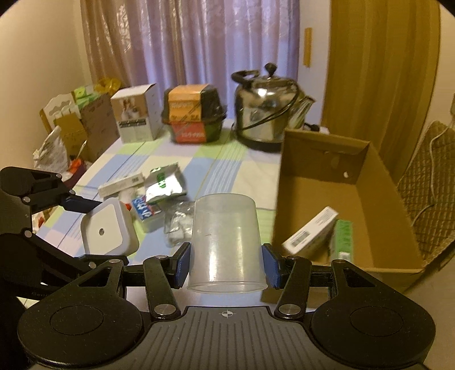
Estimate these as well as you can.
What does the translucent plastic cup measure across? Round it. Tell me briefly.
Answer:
4 cm wide.
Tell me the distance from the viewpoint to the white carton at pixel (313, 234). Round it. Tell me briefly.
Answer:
Depth: 30 cm.
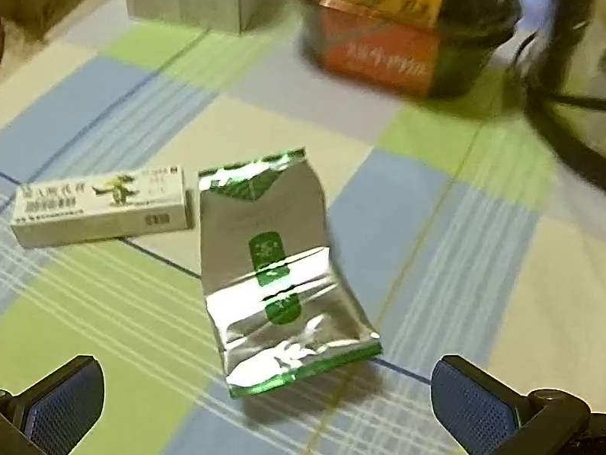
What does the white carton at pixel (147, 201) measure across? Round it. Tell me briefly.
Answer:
5 cm wide.
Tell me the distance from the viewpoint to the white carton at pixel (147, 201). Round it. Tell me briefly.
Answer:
Depth: 38 cm.
